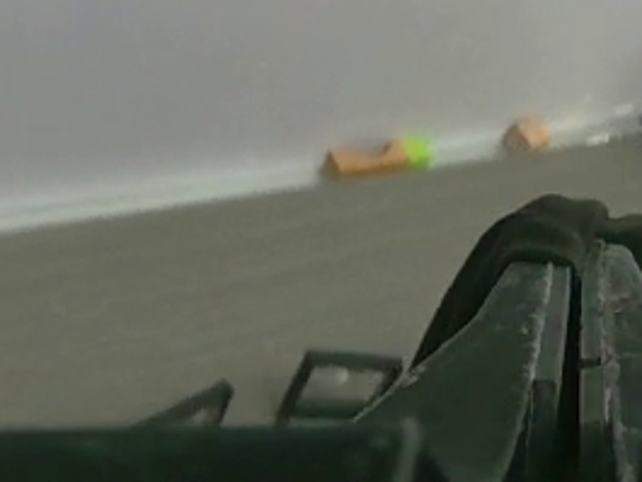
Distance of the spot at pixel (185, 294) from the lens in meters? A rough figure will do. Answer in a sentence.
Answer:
The range from the camera to the spot at pixel (185, 294) is 0.86 meters.
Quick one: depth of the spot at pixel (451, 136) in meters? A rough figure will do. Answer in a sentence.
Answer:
The spot at pixel (451, 136) lies at roughly 1.05 meters from the camera.
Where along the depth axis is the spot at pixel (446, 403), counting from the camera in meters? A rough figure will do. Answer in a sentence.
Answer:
Measured from the camera, the spot at pixel (446, 403) is 0.09 meters away.
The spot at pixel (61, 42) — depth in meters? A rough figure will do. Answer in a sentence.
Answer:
The estimated depth of the spot at pixel (61, 42) from the camera is 0.76 meters.
